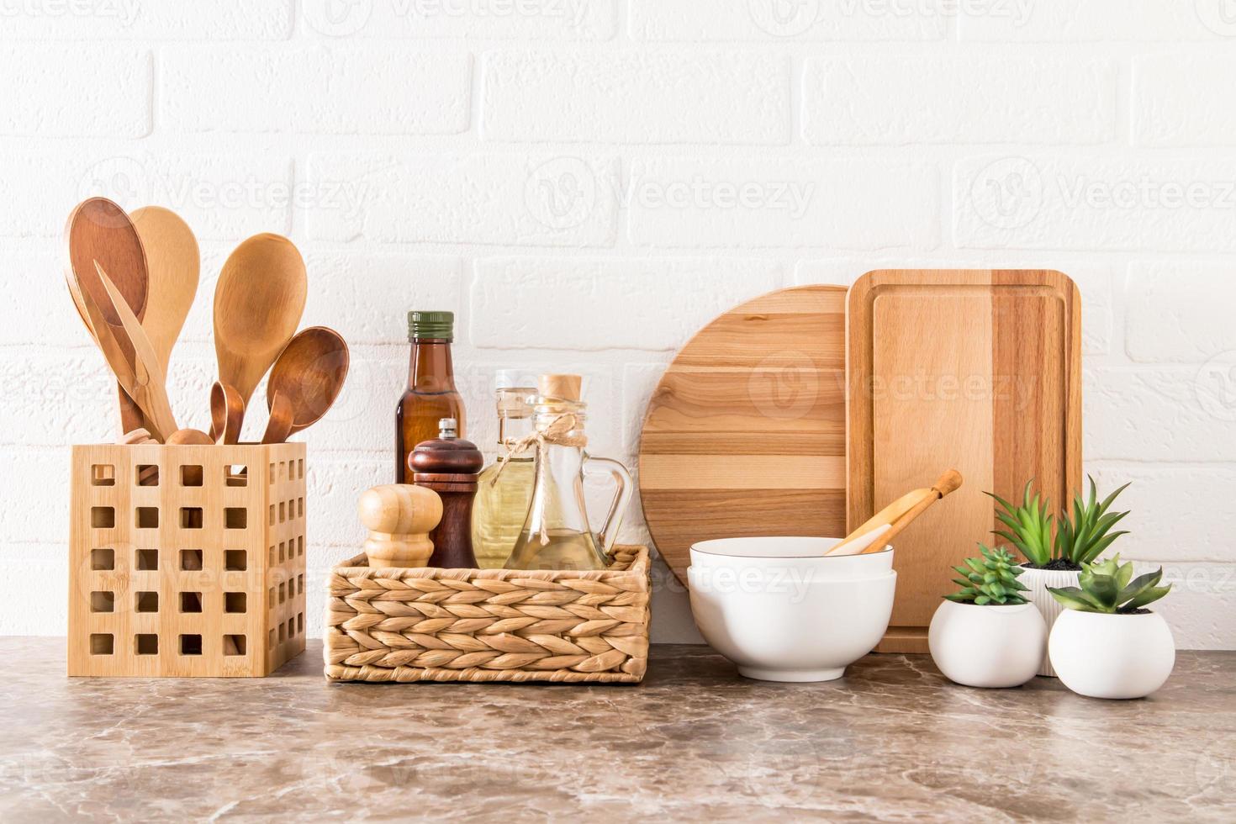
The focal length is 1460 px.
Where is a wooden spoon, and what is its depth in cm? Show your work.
Pixel: (118, 262)
Opposite edges: (97, 198), (136, 428)
Span in the image = √((136 - 97)² + (428 - 198)²) = 233 px
Actual span ≈ 16.9 cm
Depth = focal length × actual span / span in the image = 1460 × 16.9 / 233 = 105.9 cm
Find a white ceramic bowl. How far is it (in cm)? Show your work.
Pixel: (789, 604)
Opposite edges: (692, 594), (890, 614)
Span in the image = √((890 - 692)² + (614 - 594)²) = 199 px
Actual span ≈ 13.8 cm
Depth = focal length × actual span / span in the image = 1460 × 13.8 / 199 = 101.2 cm
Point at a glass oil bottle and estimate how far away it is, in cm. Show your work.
Pixel: (504, 476)
Opposite edges: (492, 567), (520, 372)
Span in the image = √((520 - 492)² + (567 - 372)²) = 197 px
Actual span ≈ 14.7 cm
Depth = focal length × actual span / span in the image = 1460 × 14.7 / 197 = 108.9 cm
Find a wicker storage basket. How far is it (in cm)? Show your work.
Pixel: (489, 623)
Opposite edges: (326, 625), (648, 620)
Span in the image = √((648 - 326)² + (625 - 620)²) = 322 px
Actual span ≈ 22.1 cm
Depth = focal length × actual span / span in the image = 1460 × 22.1 / 322 = 100.2 cm
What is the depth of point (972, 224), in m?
1.178
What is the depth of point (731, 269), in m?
1.184
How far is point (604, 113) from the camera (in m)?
1.188
